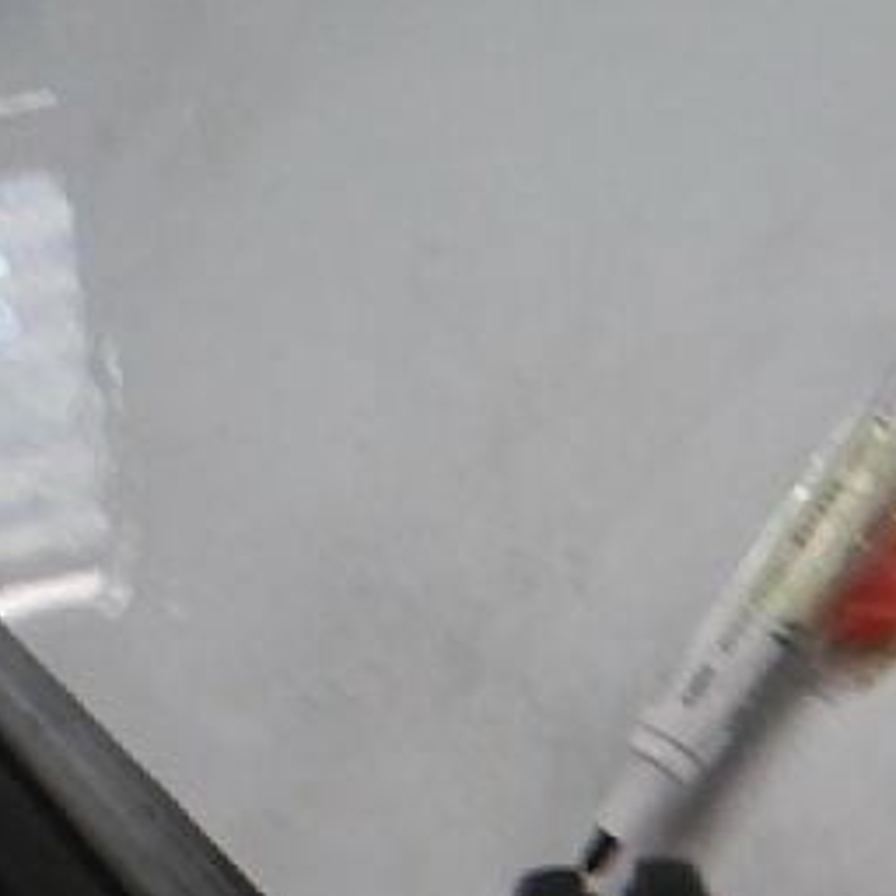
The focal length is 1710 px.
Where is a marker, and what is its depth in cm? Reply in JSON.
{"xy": [764, 617], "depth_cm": 30.1}
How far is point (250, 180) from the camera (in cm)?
54.9
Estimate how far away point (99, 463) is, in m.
0.51
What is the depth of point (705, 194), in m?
0.41
